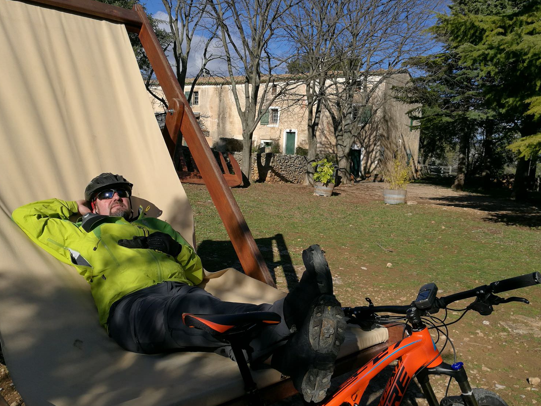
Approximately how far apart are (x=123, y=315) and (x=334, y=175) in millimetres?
13559

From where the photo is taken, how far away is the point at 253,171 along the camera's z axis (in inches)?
603

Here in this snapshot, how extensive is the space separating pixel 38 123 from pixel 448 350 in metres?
3.28

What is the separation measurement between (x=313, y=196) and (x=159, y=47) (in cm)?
913

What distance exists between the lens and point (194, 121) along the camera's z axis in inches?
125

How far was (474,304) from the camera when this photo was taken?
1400 mm

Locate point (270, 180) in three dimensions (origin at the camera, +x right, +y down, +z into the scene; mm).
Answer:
(12, -881, 15733)

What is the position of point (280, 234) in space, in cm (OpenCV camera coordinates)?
(16, 50, 645)

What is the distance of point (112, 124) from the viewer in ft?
10.1

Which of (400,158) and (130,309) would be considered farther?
(400,158)

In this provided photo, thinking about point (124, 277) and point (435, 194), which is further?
point (435, 194)

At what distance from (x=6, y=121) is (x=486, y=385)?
349cm

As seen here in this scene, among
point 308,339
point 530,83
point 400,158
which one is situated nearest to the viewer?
point 308,339

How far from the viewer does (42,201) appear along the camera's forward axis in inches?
93.1

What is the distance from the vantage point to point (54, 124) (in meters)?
2.85

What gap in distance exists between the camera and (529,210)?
10.5 meters

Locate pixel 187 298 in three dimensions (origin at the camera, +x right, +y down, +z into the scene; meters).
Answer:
(-0.36, 0.41, 1.73)

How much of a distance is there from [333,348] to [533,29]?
783 cm

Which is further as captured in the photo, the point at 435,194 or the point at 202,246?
the point at 435,194

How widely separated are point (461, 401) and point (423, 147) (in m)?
27.9

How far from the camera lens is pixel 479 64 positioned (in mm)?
8385

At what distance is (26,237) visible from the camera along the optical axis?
2.18 meters

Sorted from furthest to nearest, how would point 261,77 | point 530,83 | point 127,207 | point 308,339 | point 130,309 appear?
point 261,77
point 530,83
point 127,207
point 130,309
point 308,339
